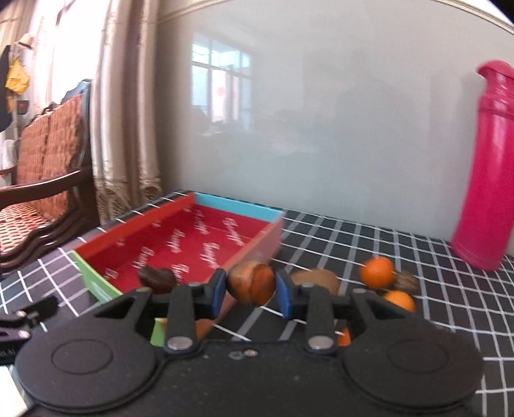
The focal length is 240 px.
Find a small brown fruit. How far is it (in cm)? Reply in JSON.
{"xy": [250, 281], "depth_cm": 11.6}
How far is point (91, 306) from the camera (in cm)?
22.1
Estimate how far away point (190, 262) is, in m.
0.322
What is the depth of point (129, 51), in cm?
49.4
